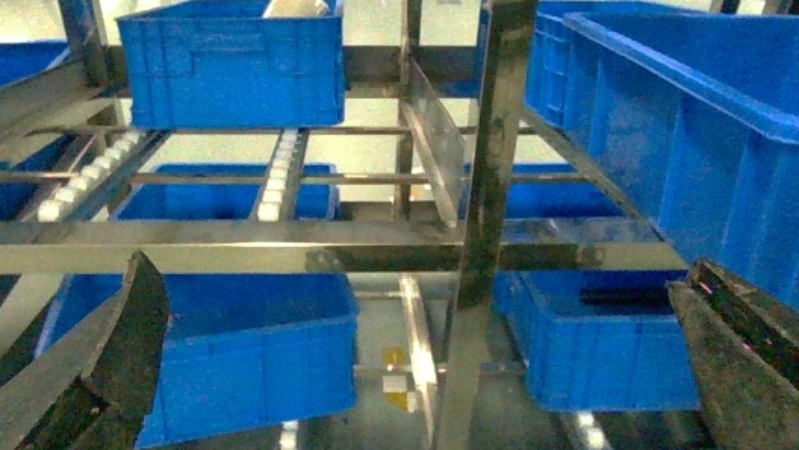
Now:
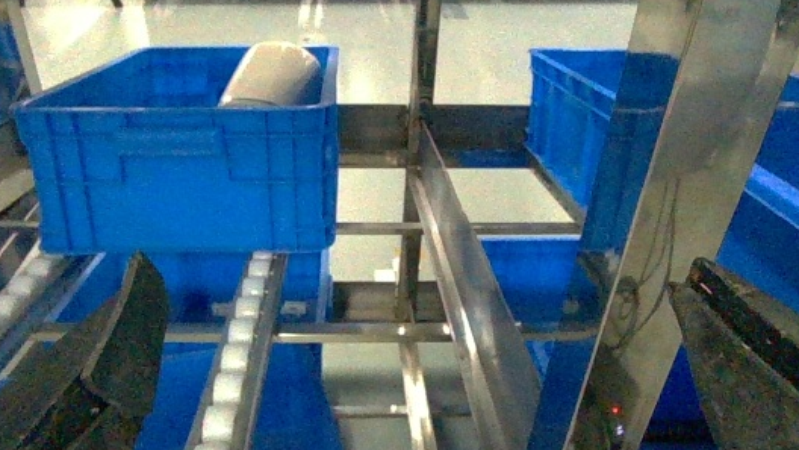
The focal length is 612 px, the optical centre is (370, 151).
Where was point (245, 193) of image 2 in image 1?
[280, 82]
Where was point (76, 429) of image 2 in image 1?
on the gripper
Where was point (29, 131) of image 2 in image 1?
[129, 35]
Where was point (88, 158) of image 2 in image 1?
[169, 55]
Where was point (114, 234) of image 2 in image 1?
[186, 113]
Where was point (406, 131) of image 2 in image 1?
[398, 66]
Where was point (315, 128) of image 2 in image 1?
[330, 33]
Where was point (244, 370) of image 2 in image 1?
[285, 182]
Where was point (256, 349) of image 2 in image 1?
[292, 175]
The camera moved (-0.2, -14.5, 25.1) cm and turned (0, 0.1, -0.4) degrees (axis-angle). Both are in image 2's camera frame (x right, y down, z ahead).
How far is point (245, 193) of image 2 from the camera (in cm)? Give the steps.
Same point in image 1: (280, 82)
Lens distortion: small
Without the rotation = (280, 82) rotated by (0, -0.1, 0.4) degrees = (279, 81)
Disparity in y = 81 - 193 = -112 px
Pixels from centre = 81 - 151 = -70 px
Depth = (focal length * move down - pixels from centre * move ahead) / disparity = (612 * (-14.5) - (-70) * 25.1) / (-112) = (-8874 - (-1757)) / (-112) = -7117 / (-112) = 63.5 cm
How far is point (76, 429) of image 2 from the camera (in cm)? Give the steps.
Same point in image 1: it moves with the camera, so can't triangulate
Estimated depth ~ 7.2 cm
